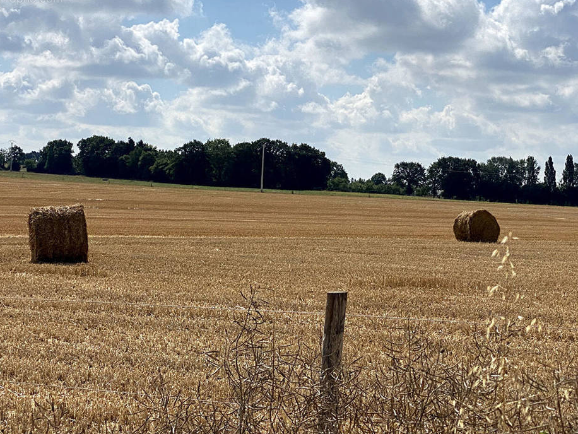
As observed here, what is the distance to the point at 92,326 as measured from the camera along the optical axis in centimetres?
947

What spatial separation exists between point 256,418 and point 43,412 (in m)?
1.83

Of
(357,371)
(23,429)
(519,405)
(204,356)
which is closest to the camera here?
(519,405)

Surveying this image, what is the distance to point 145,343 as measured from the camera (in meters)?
8.45

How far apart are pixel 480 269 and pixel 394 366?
14.3 metres

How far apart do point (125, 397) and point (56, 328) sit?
10.2 ft

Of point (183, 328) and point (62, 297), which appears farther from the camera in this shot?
point (62, 297)

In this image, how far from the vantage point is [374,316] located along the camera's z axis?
417 inches

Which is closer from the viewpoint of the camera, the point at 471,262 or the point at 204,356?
the point at 204,356

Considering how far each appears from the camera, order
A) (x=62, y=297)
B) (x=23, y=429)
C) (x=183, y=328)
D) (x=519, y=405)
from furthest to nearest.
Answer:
(x=62, y=297), (x=183, y=328), (x=23, y=429), (x=519, y=405)

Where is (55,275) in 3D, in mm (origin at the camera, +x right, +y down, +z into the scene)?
(-4880, 1236, 14348)

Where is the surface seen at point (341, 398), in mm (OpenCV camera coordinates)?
(327, 1144, 4293)

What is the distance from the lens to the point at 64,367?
7.37 meters

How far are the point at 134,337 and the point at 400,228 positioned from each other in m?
30.7

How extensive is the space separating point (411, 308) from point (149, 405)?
6409mm

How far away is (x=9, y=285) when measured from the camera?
12.7m

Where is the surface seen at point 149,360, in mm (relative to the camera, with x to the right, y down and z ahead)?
(-1567, 1617, 7703)

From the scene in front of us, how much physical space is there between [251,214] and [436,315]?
121ft

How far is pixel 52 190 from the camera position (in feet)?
227

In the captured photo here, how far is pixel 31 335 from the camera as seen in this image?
872 centimetres

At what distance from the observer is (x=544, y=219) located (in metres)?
59.5

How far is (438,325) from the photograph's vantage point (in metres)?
10.2
